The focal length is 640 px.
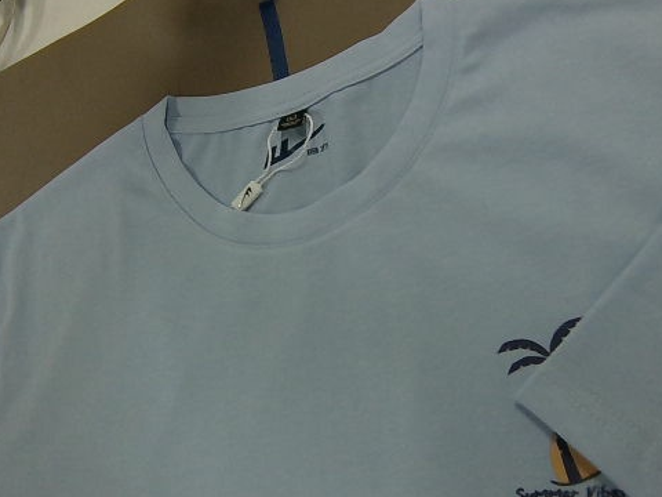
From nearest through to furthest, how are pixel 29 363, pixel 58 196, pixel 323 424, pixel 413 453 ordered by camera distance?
pixel 413 453
pixel 323 424
pixel 29 363
pixel 58 196

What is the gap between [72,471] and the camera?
13.55 inches

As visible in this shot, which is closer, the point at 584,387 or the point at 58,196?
the point at 584,387

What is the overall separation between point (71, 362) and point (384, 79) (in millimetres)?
235

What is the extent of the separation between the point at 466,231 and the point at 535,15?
0.113 metres

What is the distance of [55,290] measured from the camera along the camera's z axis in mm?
387

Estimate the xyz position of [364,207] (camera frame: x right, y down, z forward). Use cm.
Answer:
(1.7, -2.0, 31.5)

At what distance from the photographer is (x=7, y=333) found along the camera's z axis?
394 millimetres

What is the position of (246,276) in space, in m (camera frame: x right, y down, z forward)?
(-0.044, 0.015, 0.333)

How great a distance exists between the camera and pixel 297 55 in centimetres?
35.9

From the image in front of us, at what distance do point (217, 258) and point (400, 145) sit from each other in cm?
11.5

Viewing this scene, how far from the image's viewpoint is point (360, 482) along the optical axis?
0.915 feet

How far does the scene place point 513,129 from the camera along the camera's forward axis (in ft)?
0.963

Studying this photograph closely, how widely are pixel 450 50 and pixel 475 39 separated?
1.3 centimetres

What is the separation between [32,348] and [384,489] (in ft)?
0.754

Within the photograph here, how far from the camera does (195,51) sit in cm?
39.3

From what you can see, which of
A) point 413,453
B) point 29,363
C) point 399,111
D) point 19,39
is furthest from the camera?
point 19,39

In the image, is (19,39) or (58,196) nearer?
(58,196)

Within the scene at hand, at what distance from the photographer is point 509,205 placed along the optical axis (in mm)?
284

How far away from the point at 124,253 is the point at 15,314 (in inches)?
3.36

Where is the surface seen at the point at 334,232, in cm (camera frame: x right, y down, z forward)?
(0.2, -0.8, 31.8)

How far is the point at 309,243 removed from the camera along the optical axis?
0.323m

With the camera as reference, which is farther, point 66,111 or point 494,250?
point 66,111
